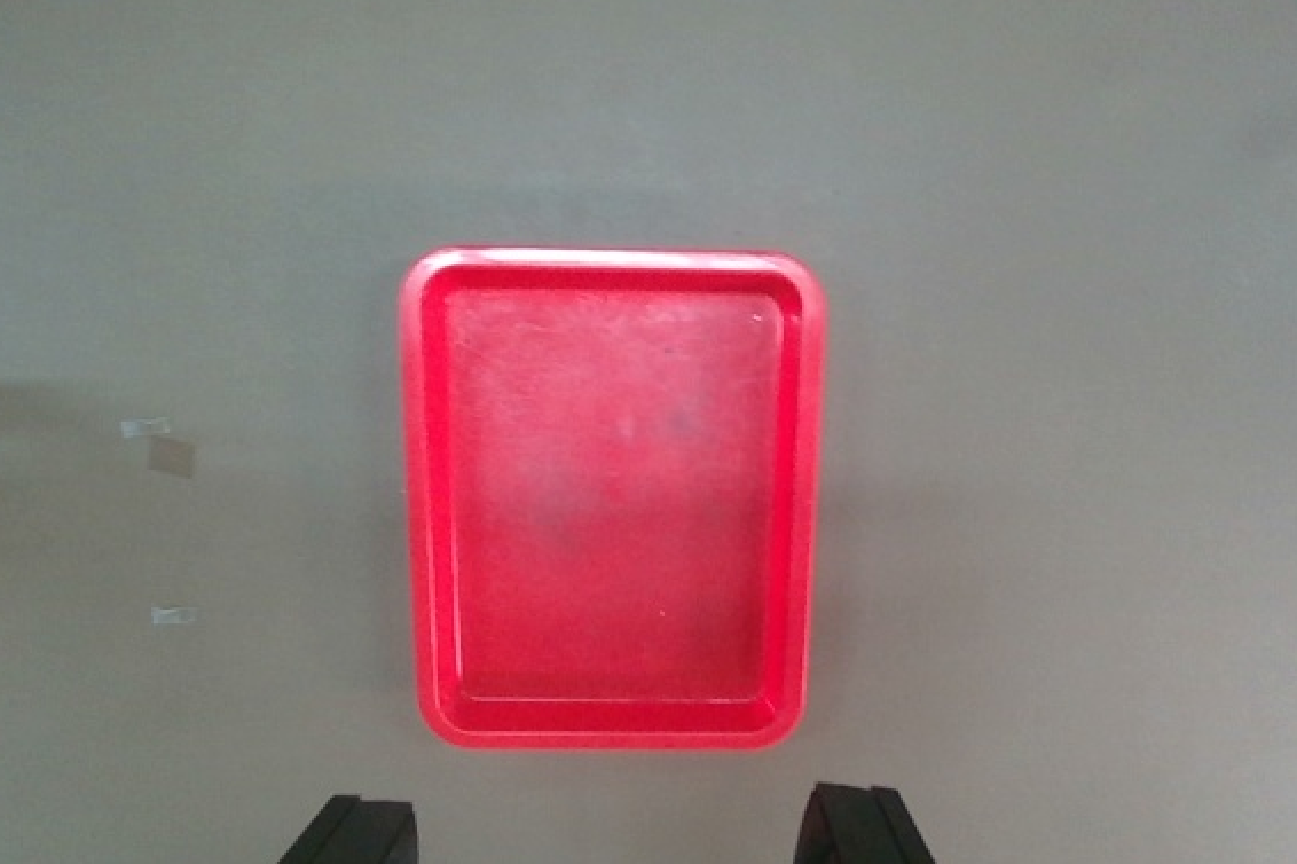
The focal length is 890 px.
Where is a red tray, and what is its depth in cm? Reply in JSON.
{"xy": [615, 404], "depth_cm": 58.9}
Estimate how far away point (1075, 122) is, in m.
0.557
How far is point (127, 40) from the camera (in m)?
0.533
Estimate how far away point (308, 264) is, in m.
0.565
